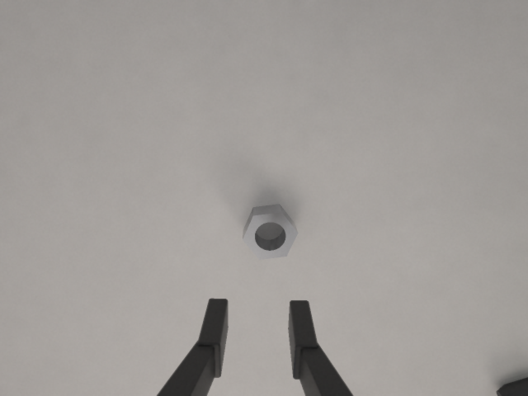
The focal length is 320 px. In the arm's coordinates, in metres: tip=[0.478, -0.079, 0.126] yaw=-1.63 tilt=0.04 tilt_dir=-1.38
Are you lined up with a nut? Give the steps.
Nut: at (271, 245)
Where the gripper would land: (256, 254)
Error right in the picture ≈ 0.008 m
Error up in the picture ≈ 0.003 m
Picture right, in the arm's axes = (cos(yaw), sin(yaw)) = (cos(-1.63), sin(-1.63)) = (-0.059, -0.998)
Picture up, in the arm's axes = (-sin(yaw), cos(yaw)) = (0.998, -0.059)
Move = error right × picture right + error up × picture up = 0.008 × (-0.059, -0.998) + 0.003 × (0.998, -0.059) = (0.003, -0.008) m
New position = tip + move = (0.478, -0.079) + (0.003, -0.008) = (0.481, -0.087) m
Length of the move = √(0.003² + (-0.008)²) = 0.009 m
Lined up (within 0.02 m)? 0.009 < 0.02, so yes
